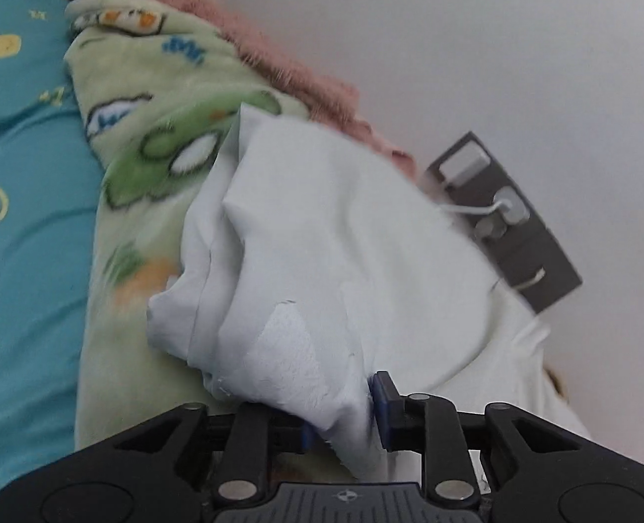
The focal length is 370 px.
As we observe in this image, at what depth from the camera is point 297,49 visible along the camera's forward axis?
0.654 metres

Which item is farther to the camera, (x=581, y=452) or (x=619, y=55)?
(x=619, y=55)

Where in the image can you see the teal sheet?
[6,146]

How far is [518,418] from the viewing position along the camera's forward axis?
81 millimetres

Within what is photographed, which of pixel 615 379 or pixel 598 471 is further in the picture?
pixel 615 379

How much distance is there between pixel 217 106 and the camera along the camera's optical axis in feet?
1.041

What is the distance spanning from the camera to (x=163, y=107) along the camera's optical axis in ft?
1.018

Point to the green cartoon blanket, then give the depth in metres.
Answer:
[145,146], 0.290 metres

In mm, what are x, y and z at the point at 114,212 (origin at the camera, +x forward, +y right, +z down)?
(254, -161, -41)

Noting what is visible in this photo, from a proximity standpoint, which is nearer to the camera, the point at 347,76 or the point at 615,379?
the point at 615,379

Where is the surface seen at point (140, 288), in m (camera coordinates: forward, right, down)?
(0.171, -0.092, 0.012)

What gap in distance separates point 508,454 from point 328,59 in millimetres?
679

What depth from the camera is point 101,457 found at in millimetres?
62

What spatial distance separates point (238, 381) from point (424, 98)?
0.507 m

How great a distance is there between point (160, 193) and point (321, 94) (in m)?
0.204

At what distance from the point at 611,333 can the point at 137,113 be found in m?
0.568

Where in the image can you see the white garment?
[323,245]

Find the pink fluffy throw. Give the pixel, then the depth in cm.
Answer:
[284,66], 38.9 cm

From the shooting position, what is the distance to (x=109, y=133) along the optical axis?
0.304 m

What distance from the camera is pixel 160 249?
18.8 centimetres

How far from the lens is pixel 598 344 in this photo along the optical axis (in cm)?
34.2
